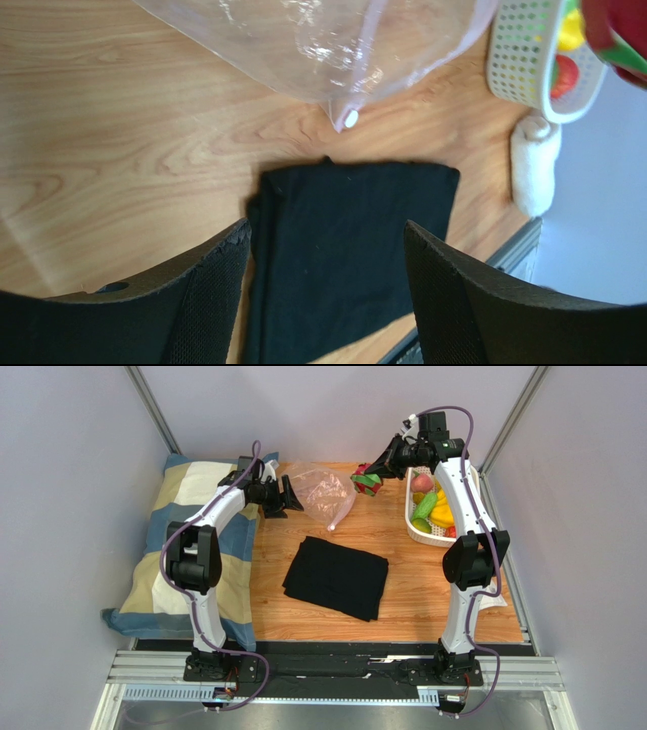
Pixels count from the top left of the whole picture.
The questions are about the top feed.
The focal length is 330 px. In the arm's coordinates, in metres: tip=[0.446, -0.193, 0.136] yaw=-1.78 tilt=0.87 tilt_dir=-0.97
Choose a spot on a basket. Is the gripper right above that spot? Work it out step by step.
Basket: pixel (523, 68)
Where the gripper would land: (221, 172)
Offset right in the picture ≈ 0.351 m
Offset up in the picture ≈ 0.087 m
Picture right, in the arm's axes = (cos(yaw), sin(yaw)) = (cos(-1.78), sin(-1.78)) = (-0.208, -0.978)
Picture up, in the arm's axes = (-sin(yaw), cos(yaw)) = (0.978, -0.208)
Move = offset right * picture right + offset up * picture up = 0.351 * (-0.208, -0.978) + 0.087 * (0.978, -0.208) = (0.012, -0.361) m
Target = tip + move = (0.446, -0.193) + (0.012, -0.361) = (0.458, -0.554) m
Distance to move = sqrt(0.012^2 + (-0.361)^2) = 0.361 m
Lined up (within 0.02 m)? 0.361 >= 0.02, so no
